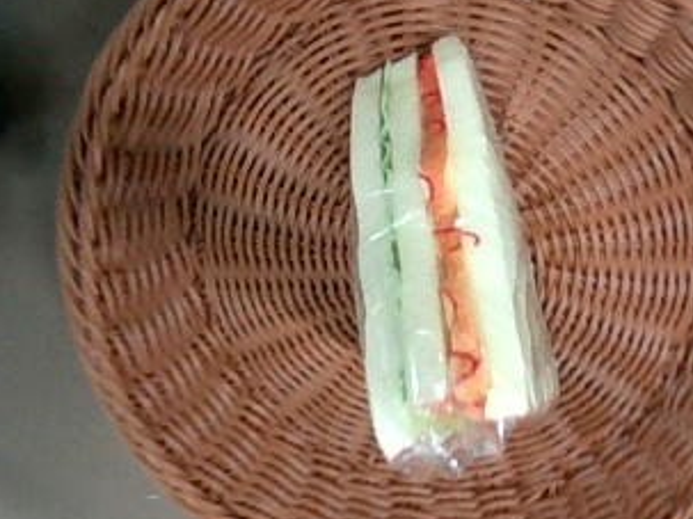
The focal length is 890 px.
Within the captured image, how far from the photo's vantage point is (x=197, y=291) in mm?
396

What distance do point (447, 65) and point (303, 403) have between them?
0.553 feet

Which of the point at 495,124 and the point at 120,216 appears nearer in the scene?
the point at 495,124

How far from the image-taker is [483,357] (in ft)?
0.859

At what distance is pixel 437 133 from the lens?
298 millimetres

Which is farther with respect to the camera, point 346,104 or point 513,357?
point 346,104

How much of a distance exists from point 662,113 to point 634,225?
4.5 cm

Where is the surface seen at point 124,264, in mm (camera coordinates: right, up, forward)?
(-87, -2, 368)

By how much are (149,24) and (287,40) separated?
5.6 cm

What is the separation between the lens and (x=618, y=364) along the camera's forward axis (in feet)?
1.185

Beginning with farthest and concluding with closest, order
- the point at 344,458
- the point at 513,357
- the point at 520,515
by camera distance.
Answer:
the point at 344,458 → the point at 520,515 → the point at 513,357

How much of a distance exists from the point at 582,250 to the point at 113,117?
7.27 inches

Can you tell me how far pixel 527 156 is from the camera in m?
0.341

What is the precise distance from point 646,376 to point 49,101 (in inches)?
11.05

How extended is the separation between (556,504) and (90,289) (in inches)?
8.33

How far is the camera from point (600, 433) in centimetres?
37.4

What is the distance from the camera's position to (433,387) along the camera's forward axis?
26.1cm

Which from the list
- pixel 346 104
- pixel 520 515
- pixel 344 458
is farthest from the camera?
pixel 344 458

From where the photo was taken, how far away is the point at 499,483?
0.393m

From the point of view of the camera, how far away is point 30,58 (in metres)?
0.396

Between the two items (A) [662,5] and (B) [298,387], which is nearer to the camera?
(A) [662,5]

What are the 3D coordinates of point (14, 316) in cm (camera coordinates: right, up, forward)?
(-15.2, -2.7, 43.5)

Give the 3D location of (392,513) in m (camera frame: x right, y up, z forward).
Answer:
(0.021, -0.113, 0.392)
